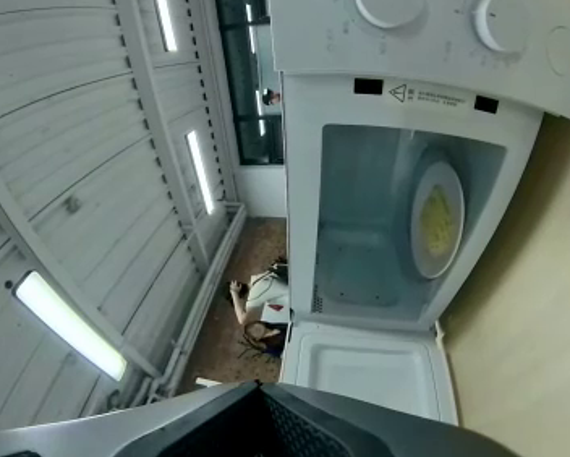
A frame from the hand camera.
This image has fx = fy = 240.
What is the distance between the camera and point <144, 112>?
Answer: The depth of point <144, 112> is 2196 mm.
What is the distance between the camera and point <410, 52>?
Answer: The depth of point <410, 52> is 128 mm.
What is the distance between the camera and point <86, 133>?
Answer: The depth of point <86, 133> is 1540 mm.
